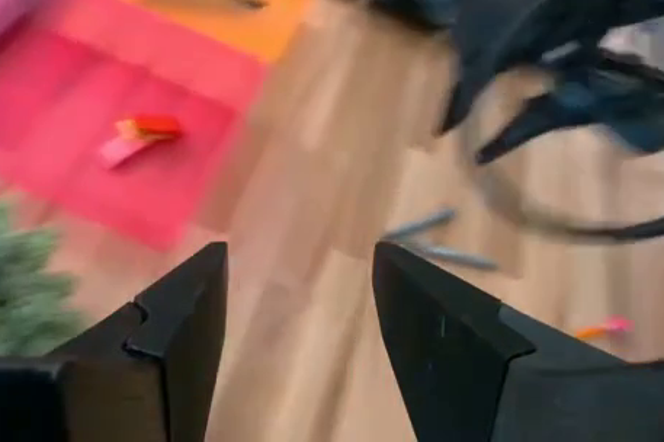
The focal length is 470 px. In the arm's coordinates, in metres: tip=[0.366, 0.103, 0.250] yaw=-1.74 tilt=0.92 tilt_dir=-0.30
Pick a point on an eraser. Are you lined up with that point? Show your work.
Eraser: pixel (141, 134)
Where the gripper would land if lowered vertically: (219, 409)
Error right in the image ≈ -0.082 m
Error up in the image ≈ 0.214 m
Image right, in the arm's axes = (cos(yaw), sin(yaw)) = (cos(-1.74), sin(-1.74)) = (-0.168, -0.986)
Image up, in the arm's axes = (-sin(yaw), cos(yaw)) = (0.986, -0.168)
Move = error right × image right + error up × image up = -0.082 × (-0.168, -0.986) + 0.214 × (0.986, -0.168) = (0.225, 0.045) m
Target = tip + move = (0.366, 0.103) + (0.225, 0.045) = (0.591, 0.148) m
Distance to move = √(0.225² + 0.045²) = 0.229 m
Lined up (within 0.02 m)? 0.229 ≥ 0.02, so no
